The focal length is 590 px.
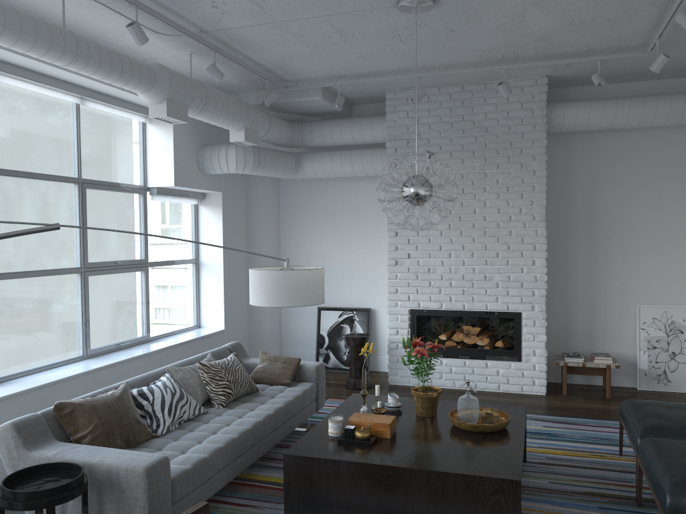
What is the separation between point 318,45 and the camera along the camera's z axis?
4904 millimetres

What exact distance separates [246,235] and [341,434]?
4109 millimetres

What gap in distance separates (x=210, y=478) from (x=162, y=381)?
36.8 inches

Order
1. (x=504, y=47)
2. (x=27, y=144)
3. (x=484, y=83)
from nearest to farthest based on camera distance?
(x=504, y=47) < (x=484, y=83) < (x=27, y=144)

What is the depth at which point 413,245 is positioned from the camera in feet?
21.0

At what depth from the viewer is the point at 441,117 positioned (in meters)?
6.28

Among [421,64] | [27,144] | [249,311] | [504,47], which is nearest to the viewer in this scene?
[504,47]

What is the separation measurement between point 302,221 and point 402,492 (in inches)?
183

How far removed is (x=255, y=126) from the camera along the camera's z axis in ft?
19.7

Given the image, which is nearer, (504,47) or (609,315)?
(504,47)

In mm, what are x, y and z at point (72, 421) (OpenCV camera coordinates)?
(-1537, 933, 3370)

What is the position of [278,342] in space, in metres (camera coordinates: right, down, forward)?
(-0.82, 1.08, 7.53)

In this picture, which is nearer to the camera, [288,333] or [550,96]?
[550,96]

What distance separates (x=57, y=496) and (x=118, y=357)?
269cm

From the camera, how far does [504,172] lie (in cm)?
609

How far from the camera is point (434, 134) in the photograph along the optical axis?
630 centimetres

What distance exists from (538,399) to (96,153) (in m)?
22.5

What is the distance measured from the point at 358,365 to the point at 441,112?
283 cm

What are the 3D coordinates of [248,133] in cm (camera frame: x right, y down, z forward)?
(-94, -123, 592)

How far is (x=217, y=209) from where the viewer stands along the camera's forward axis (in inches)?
268

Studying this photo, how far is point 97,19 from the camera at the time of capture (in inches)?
168

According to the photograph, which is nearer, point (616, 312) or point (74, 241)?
point (616, 312)

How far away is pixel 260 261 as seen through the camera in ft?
24.2
